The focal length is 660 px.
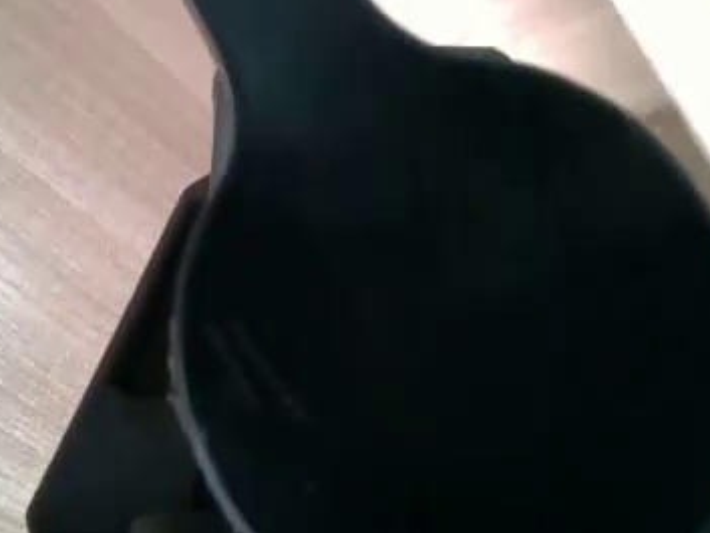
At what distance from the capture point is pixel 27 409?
0.277 m

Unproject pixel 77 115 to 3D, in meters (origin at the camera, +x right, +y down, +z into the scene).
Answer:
(-0.141, -0.076, 0.312)

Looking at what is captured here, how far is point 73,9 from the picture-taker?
12.42 inches

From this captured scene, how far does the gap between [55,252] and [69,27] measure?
0.118 metres

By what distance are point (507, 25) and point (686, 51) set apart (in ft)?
0.488

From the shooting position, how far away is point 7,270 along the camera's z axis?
27.7cm

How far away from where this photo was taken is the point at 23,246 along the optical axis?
284mm

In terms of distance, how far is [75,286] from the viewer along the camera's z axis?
0.986 feet

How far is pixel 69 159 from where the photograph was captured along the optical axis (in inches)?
12.03

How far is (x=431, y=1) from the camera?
37.8cm

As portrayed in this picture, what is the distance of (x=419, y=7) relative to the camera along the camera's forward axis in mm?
383

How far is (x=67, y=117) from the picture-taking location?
0.308 metres

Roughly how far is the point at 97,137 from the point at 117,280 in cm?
7.5

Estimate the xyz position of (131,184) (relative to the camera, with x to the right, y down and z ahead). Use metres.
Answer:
(-0.118, -0.044, 0.331)

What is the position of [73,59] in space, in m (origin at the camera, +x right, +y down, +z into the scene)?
(-0.144, -0.106, 0.313)
